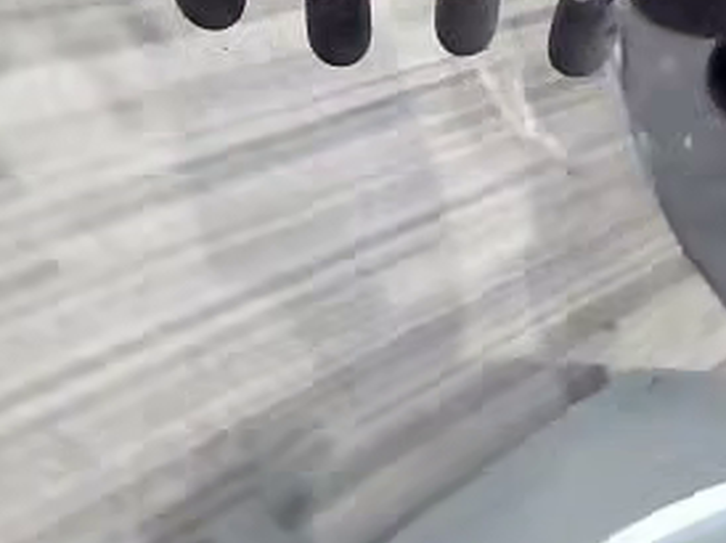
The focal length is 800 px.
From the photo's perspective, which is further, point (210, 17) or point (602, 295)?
point (602, 295)

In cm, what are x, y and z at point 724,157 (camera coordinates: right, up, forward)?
(18.1, 5.6, 37.5)

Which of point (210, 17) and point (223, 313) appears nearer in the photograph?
point (210, 17)

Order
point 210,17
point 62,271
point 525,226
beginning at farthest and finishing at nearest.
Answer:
point 525,226 > point 62,271 > point 210,17

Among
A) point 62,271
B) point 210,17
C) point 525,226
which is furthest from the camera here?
point 525,226

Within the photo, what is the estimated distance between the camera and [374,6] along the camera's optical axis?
64.8 centimetres

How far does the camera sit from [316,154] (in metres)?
0.630

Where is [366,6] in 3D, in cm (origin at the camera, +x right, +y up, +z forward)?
(0.1, 5.6, 16.6)

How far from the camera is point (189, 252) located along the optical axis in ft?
1.944

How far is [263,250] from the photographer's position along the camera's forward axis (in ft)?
2.016

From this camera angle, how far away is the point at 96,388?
1.874 feet

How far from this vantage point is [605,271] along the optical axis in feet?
2.504

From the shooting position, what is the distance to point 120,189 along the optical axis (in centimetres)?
57.1

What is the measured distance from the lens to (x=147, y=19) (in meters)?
0.571

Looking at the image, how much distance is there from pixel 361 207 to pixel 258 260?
3.62 inches

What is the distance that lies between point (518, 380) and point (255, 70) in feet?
1.144

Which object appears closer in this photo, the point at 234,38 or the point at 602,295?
the point at 234,38

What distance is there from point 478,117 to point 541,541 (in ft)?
1.226

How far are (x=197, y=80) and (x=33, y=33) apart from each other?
0.341 feet

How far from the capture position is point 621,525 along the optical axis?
0.433m

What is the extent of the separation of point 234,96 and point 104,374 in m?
0.207

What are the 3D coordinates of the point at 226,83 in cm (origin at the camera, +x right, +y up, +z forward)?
(-9.9, 13.9, 59.8)

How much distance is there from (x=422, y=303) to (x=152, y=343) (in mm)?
210
